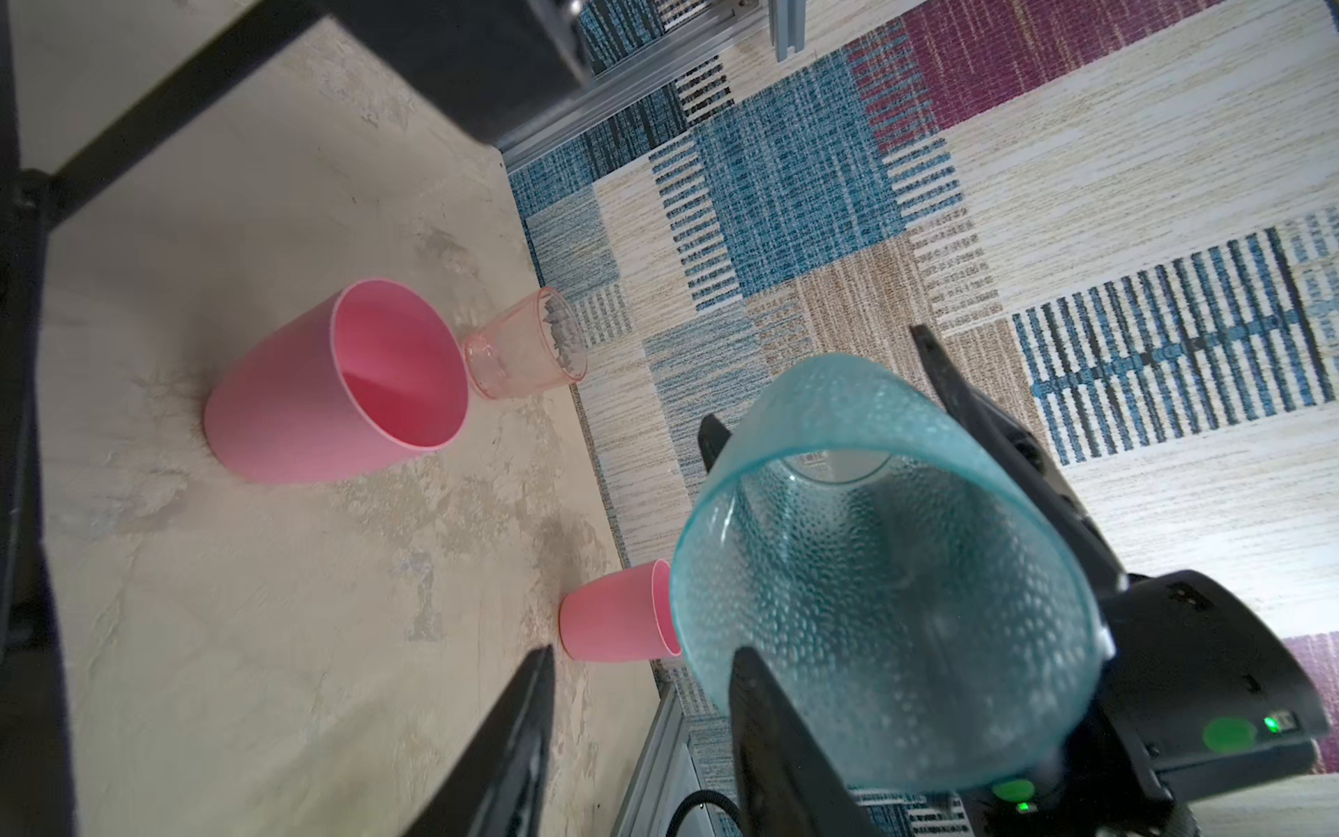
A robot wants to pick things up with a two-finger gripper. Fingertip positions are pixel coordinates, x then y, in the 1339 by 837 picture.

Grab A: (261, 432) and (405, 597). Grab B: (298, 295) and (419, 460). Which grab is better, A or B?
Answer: B

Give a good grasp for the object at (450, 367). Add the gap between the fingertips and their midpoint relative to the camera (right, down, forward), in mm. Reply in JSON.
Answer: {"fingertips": [[314, 291], [413, 467]], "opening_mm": 90, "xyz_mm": [-136, -10, 231]}

